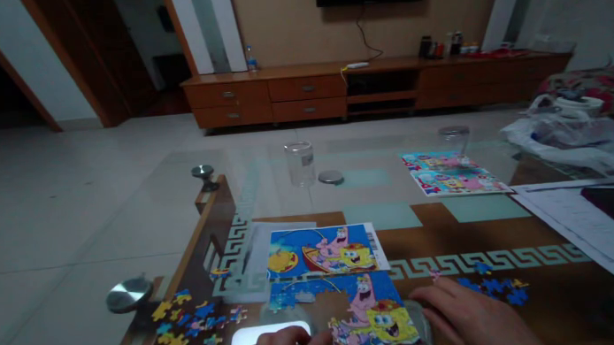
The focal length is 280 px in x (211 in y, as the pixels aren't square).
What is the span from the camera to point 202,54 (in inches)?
66.74

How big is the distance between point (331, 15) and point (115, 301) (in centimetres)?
205.2

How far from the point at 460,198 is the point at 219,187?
1.865ft

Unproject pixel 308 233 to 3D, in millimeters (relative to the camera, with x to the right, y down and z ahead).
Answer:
(3, 127, 447)

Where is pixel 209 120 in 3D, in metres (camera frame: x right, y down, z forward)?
(-0.613, -0.435, 1.715)

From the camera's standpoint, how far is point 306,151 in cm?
52.1

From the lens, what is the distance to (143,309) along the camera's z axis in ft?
1.373

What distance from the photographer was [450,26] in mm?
1816

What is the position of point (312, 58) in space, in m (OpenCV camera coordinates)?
(0.037, -1.039, 1.822)

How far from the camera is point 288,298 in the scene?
13.97 inches

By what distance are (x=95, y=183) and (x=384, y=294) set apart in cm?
161.0

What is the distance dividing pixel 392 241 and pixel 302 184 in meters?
0.405

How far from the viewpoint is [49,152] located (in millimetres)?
1835

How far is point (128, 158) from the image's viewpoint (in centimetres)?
170.4

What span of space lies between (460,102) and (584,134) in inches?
57.39

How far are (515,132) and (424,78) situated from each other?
1155 mm

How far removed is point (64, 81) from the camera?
6.084ft

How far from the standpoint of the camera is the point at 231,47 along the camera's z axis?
169.9 centimetres
